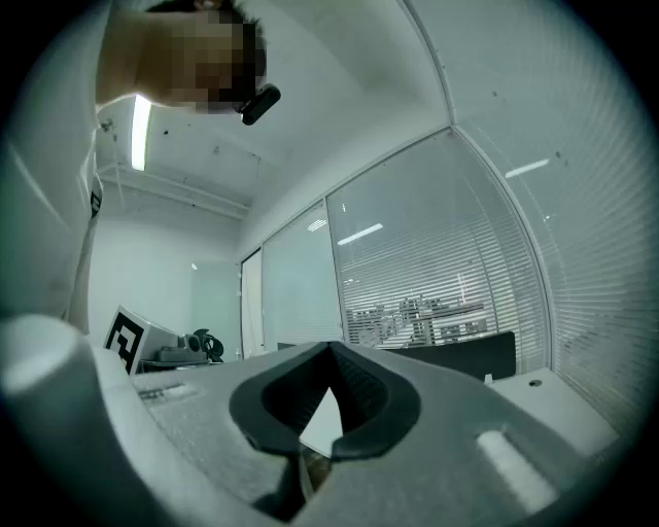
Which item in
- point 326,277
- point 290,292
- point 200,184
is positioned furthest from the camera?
point 200,184

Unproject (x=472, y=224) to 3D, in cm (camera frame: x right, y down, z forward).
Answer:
(77.5, -21.1, 67.4)

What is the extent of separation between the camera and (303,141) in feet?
5.970

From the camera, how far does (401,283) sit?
87.8 centimetres

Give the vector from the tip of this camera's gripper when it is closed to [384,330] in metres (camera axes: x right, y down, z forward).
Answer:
(0.330, 0.361, 0.770)

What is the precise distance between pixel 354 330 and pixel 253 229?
80.68 inches

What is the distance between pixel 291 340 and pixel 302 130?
8.074 ft

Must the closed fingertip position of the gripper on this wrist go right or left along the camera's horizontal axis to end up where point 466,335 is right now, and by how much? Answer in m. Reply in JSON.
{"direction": "right", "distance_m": 0.697}

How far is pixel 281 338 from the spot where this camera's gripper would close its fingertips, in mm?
1553

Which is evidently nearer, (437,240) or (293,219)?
(437,240)

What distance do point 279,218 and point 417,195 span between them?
1.490 m

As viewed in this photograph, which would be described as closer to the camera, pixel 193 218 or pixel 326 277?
pixel 326 277

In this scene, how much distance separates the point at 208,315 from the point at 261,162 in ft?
7.687

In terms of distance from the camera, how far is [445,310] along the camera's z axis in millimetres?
701

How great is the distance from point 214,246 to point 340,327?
2.362m

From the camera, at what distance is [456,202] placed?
29.05 inches

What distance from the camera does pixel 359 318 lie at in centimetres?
99.2

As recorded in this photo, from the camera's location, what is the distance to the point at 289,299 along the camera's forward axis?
1.441 m

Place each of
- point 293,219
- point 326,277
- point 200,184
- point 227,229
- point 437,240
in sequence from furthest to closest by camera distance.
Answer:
point 227,229
point 200,184
point 293,219
point 326,277
point 437,240

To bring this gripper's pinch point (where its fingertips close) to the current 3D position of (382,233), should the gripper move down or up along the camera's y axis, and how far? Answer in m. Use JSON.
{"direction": "up", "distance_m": 0.254}

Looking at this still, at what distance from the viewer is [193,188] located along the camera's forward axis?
1.818 meters

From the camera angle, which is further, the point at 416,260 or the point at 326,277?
the point at 326,277

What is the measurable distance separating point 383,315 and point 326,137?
1991 mm

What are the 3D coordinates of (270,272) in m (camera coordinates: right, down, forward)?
(-0.713, 0.107, 1.737)

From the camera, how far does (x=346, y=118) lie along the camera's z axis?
1.440 m

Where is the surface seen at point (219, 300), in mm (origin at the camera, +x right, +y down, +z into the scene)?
(-1648, 547, 1977)

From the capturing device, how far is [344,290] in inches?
43.53
